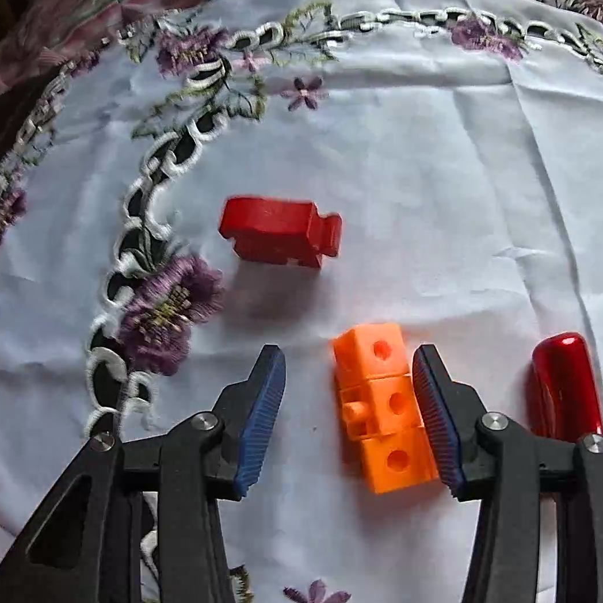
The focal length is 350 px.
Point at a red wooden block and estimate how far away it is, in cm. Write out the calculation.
Position in the image: (280, 232)
Opposite edges: (220, 226), (339, 237)
Size in pixels = √((339 - 220)² + (237 - 226)²) = 120 px
Physical size ≈ 4.7 cm
Depth = focal length × physical size / size in pixels = 350 × 4.7 / 120 = 13.7 cm
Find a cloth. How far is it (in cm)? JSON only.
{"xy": [526, 172], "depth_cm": 17.2}
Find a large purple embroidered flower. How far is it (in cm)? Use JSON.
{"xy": [181, 294], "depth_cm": 15.1}
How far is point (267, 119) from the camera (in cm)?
19.1
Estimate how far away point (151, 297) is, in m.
0.15
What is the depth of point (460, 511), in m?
0.11
